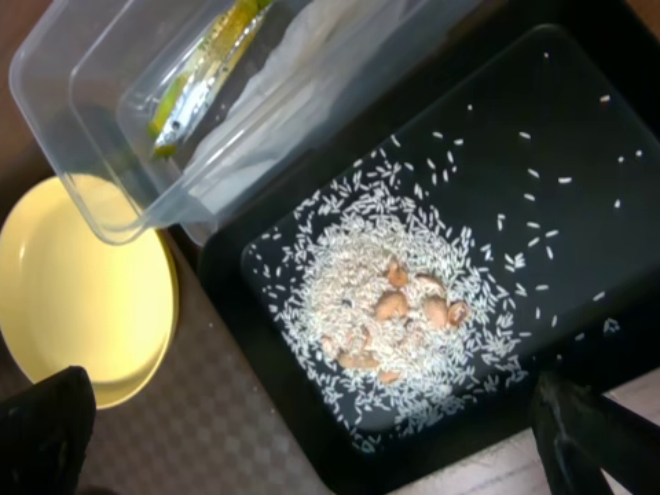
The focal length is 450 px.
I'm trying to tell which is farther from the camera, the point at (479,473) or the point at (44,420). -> The point at (479,473).
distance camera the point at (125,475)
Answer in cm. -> 36.0 cm.
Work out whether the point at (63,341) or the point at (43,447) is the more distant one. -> The point at (63,341).
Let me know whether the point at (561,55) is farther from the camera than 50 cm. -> No.
